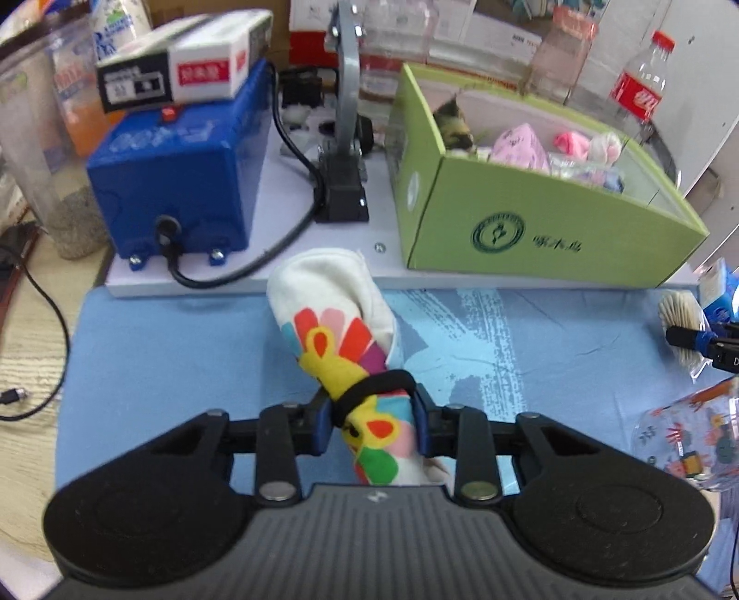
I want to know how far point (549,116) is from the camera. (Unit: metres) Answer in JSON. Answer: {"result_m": 0.270}
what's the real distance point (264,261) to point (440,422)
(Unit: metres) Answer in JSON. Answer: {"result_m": 0.146}
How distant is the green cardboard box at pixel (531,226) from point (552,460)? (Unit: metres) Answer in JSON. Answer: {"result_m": 0.161}
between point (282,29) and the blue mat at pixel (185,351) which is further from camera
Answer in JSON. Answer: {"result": "point (282,29)"}
